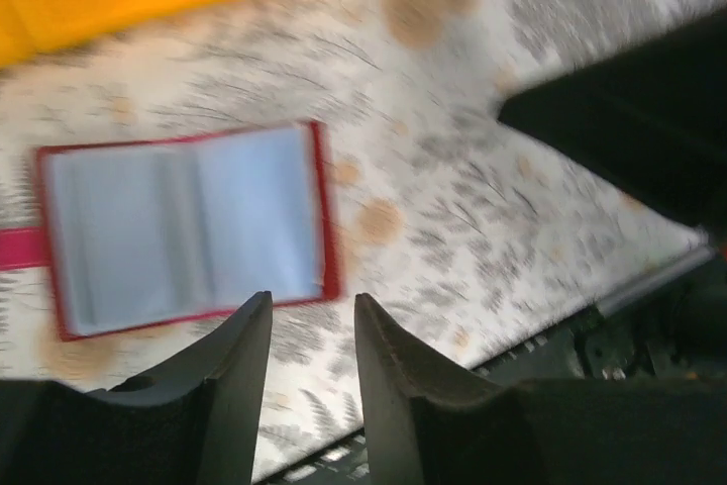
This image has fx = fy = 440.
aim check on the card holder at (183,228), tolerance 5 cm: no
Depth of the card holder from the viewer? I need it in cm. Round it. 24
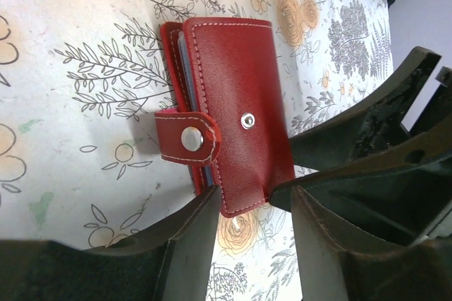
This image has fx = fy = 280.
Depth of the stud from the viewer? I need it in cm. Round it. 15
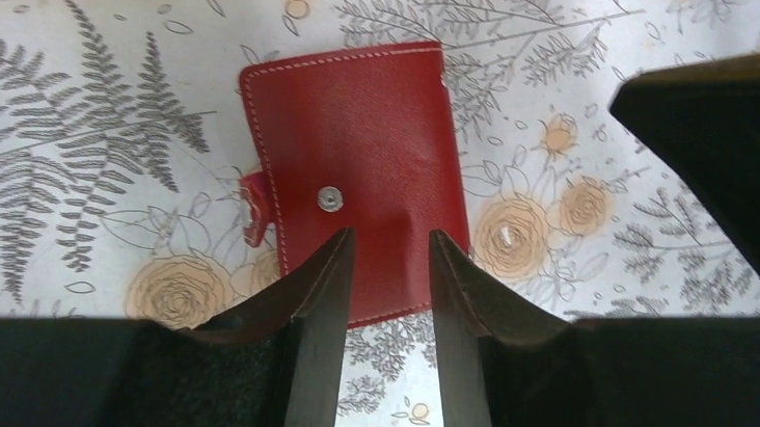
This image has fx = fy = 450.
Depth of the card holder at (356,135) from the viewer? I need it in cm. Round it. 17
